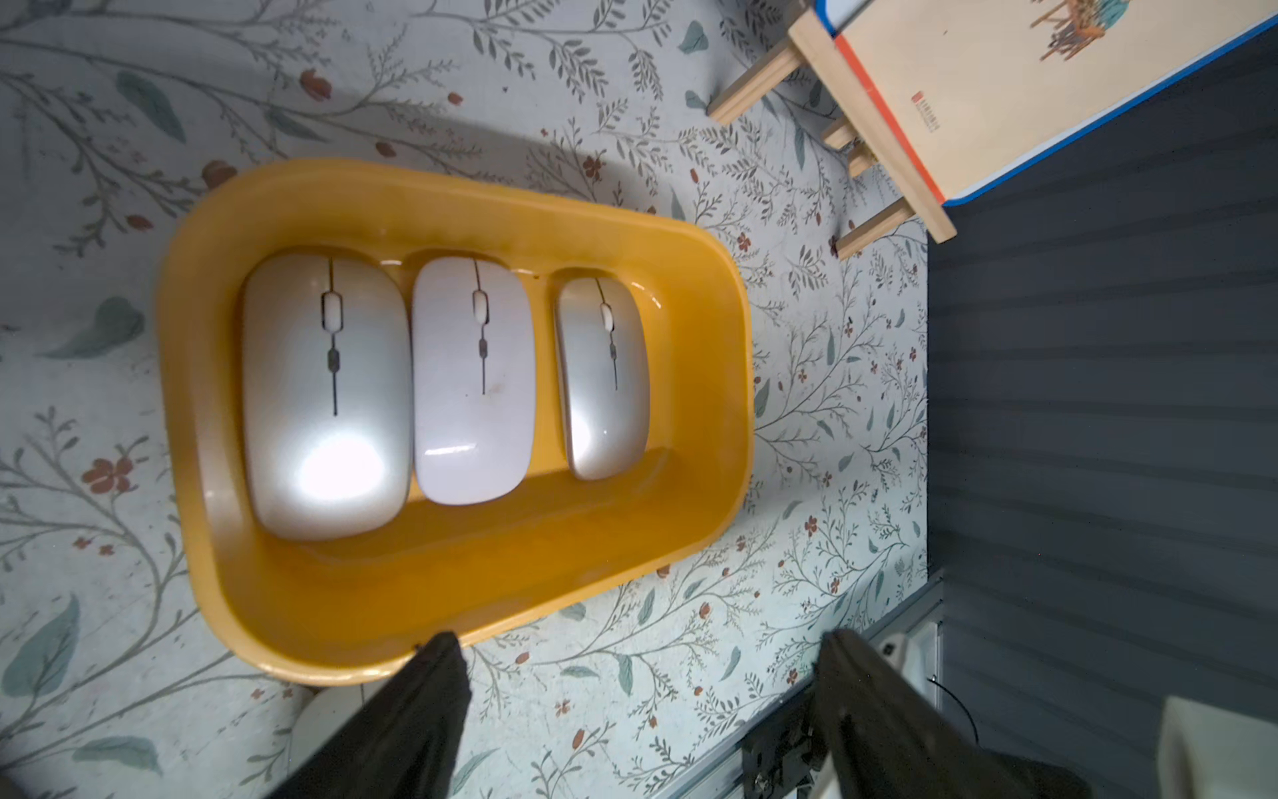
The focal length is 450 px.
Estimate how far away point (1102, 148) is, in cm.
45.4
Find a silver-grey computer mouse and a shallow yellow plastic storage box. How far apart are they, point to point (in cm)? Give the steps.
Silver-grey computer mouse: pixel (596, 311), depth ≈ 24.5 cm
Shallow yellow plastic storage box: pixel (325, 611), depth ≈ 16.1 cm
Offset across the image ≈ 14.7 cm
Depth offset = 24.5 - 16.1 = 8.4 cm
Total distance = sqrt(offset across the image^2 + depth offset^2) = sqrt(14.7^2 + 8.4^2) = 16.9 cm
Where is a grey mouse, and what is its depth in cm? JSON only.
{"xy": [325, 317], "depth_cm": 17.0}
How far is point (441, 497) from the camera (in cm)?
20.7
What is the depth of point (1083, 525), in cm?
48.8
